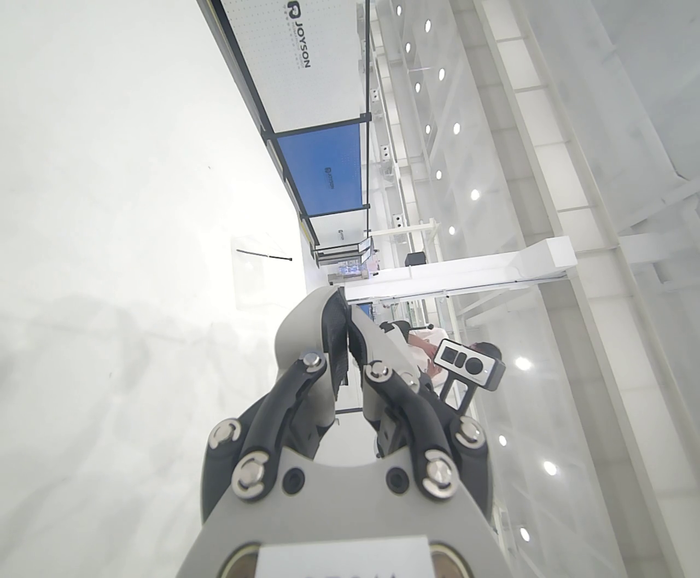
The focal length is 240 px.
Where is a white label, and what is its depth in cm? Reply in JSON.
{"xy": [387, 556], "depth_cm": 4.8}
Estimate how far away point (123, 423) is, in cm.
14.2
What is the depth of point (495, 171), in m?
3.682
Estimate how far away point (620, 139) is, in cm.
276.2
